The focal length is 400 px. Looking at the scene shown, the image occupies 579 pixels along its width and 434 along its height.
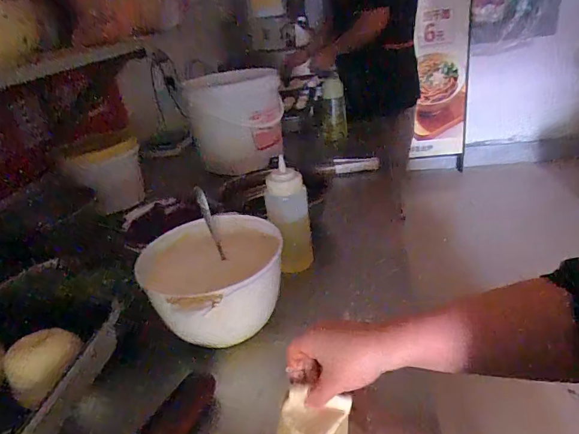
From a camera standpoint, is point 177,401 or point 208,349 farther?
point 208,349

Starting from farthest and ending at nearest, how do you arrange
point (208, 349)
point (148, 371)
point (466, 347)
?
point (208, 349) → point (148, 371) → point (466, 347)

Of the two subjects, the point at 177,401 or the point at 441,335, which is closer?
the point at 441,335

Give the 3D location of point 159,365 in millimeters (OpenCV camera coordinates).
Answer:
(-148, 170, 460)

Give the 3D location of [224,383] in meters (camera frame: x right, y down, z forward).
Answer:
(-0.076, 0.194, 0.468)

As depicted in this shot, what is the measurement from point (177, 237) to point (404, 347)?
350 mm

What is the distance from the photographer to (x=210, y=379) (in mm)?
467

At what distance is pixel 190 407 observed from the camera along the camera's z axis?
0.44 meters

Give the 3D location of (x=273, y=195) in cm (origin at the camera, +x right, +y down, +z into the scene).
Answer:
(-2.4, -3.3, 60.8)

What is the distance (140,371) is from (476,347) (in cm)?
34.7

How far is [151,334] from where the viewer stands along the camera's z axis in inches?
19.06

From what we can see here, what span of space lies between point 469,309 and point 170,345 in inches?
13.33

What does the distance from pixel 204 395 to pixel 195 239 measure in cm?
21.9

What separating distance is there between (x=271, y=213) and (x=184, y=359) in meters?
0.25

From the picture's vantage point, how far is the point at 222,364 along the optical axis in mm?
483

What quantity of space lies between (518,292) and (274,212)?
0.36 metres

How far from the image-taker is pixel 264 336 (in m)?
0.52

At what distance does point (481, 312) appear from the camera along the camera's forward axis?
357 millimetres

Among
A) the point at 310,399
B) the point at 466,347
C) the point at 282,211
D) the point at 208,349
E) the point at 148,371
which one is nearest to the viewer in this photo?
the point at 466,347

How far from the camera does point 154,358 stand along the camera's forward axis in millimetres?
463

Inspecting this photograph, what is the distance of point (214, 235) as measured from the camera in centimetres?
58.8

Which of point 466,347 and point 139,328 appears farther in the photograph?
point 139,328

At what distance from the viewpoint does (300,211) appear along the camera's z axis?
626 millimetres
